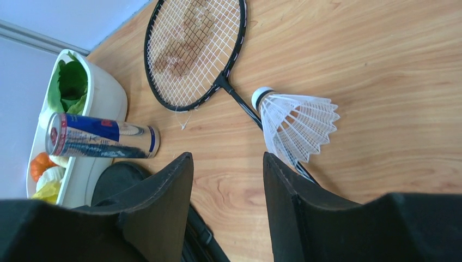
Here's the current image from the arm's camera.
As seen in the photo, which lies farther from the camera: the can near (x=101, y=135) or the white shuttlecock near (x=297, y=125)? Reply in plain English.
It would be the can.
